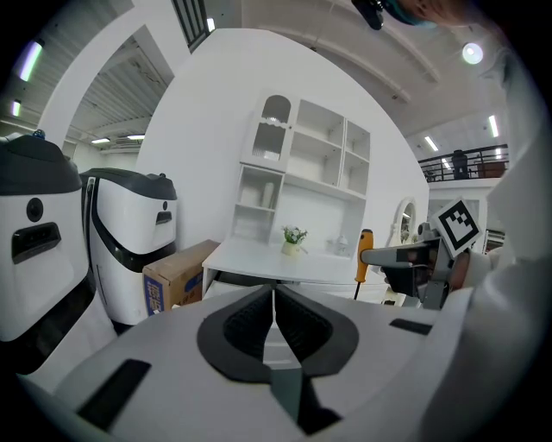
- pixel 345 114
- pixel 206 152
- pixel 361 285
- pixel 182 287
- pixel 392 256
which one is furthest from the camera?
pixel 345 114

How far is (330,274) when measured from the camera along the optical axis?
1.971ft

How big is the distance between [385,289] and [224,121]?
171.2 cm

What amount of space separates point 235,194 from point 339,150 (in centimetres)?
83.2

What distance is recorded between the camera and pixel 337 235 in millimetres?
1153

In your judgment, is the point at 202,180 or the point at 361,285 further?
the point at 202,180

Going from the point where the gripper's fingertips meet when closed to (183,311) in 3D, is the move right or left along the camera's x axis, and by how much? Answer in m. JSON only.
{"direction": "left", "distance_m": 0.060}

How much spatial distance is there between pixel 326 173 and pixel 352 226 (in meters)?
0.51

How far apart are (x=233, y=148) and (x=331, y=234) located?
1144 mm

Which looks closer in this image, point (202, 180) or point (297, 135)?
point (297, 135)

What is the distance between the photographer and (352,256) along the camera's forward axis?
0.95 m

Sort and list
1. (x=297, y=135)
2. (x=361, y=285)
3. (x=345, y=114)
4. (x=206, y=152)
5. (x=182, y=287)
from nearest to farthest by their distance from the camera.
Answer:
(x=182, y=287) < (x=361, y=285) < (x=297, y=135) < (x=206, y=152) < (x=345, y=114)

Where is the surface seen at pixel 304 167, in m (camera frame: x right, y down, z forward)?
(0.258, -0.462, 1.055)

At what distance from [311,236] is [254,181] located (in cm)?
67.5

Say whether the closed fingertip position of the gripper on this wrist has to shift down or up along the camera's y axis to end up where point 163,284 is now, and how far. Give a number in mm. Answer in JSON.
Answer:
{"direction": "down", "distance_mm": 184}

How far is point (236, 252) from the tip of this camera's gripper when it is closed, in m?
0.58

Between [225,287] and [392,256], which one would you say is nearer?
[392,256]

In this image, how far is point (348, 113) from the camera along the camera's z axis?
1.05m

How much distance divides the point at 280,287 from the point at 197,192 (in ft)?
3.65

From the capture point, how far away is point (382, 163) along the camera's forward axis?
1.16 m

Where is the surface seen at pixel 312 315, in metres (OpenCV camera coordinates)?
(0.022, 0.054, 0.064)

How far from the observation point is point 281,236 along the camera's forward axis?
107.8 centimetres

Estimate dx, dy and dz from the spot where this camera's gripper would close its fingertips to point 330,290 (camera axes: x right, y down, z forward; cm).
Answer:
(24.7, 25.6, 40.8)

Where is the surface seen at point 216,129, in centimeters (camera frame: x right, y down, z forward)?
(-49.6, -78.8, 92.9)

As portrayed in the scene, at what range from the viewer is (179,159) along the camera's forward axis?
3.013 feet

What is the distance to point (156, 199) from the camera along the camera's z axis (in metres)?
0.54

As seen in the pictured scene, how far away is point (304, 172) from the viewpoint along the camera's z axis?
1.06 m
